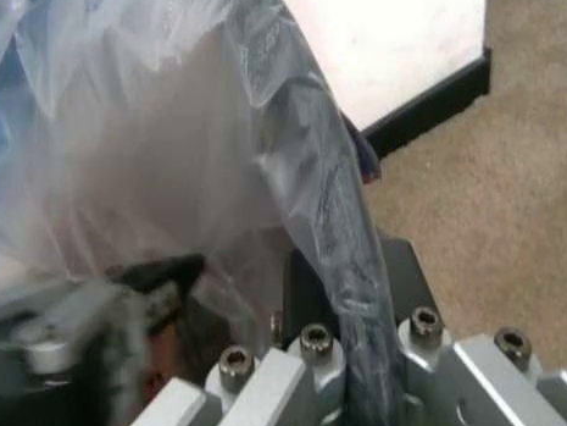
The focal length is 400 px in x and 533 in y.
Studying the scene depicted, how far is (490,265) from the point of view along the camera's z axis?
0.446 metres

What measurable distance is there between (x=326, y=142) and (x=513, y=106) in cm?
55.6

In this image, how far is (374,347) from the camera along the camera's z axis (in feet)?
0.297

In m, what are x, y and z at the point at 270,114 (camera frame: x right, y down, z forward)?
(-0.004, -0.021, 0.114)

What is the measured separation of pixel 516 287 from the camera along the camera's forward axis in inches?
16.70

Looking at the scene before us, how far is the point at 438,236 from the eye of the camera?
486mm

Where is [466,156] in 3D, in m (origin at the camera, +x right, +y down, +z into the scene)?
(0.249, -0.057, 0.533)

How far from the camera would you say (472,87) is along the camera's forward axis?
56.3 cm

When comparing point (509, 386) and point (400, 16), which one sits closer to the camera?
point (509, 386)

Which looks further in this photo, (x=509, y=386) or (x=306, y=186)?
(x=306, y=186)

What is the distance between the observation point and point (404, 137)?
1.862 feet

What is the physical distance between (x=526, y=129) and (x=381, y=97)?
0.654 feet

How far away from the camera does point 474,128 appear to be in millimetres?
554

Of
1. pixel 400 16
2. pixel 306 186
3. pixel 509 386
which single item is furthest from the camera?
pixel 400 16

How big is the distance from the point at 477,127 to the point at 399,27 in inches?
6.63

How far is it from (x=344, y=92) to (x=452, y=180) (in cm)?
17.0

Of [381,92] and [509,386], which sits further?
[381,92]

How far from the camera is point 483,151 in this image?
1.737 feet

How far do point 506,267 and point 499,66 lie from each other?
280mm

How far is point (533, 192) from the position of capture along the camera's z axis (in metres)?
0.474

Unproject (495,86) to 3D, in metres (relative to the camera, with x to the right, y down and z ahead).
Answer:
(0.316, -0.141, 0.582)

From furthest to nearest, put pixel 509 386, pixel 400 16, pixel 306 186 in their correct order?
pixel 400 16, pixel 306 186, pixel 509 386

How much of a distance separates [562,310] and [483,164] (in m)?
0.176
